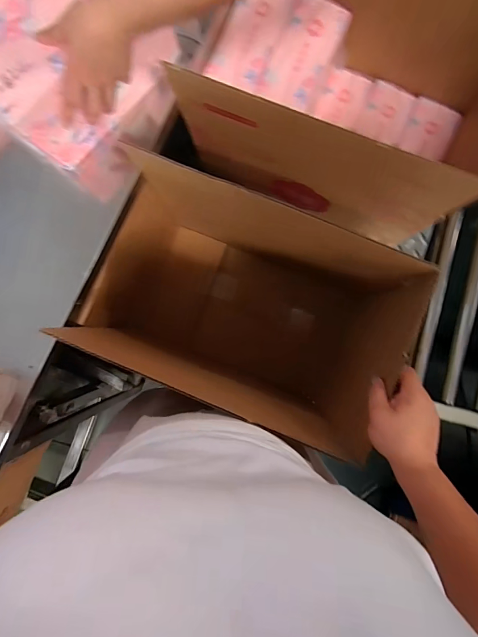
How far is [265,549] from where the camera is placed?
203 millimetres

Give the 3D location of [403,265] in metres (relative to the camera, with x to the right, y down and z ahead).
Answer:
(0.221, -0.071, 0.491)

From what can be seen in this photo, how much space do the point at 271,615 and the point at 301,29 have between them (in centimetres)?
74.4

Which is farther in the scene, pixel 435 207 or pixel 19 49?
pixel 435 207

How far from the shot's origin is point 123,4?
0.366m

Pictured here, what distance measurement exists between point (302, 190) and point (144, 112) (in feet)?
1.018

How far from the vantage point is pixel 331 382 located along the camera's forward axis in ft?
2.346

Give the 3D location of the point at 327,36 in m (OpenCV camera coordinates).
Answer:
(0.143, -0.455, 0.590)

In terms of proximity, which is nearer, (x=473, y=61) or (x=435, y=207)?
(x=435, y=207)

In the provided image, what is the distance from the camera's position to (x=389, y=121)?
2.304ft

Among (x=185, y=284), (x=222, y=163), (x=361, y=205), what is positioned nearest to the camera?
(x=361, y=205)

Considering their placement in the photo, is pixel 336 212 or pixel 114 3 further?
pixel 336 212

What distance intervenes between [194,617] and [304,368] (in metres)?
0.606

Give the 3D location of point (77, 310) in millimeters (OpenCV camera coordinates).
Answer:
(-252, -12, 571)

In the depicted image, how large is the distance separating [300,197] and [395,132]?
0.220m

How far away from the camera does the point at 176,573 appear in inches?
7.33

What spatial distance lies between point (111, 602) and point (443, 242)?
3.047 feet

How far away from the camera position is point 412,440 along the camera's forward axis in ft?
1.349

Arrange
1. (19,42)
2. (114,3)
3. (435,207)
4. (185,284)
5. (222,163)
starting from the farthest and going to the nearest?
(185,284) > (222,163) > (435,207) > (19,42) > (114,3)

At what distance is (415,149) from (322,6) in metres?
0.298

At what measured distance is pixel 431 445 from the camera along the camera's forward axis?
0.413 metres

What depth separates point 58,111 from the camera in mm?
466

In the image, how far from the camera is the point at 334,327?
731mm
